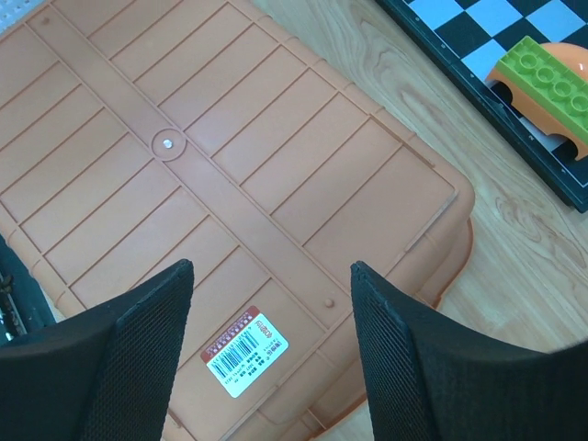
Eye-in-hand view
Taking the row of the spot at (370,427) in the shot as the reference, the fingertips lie above it.
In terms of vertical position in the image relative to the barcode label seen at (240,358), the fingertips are further up.
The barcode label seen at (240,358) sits 3.2 inches from the gripper's fingertips.
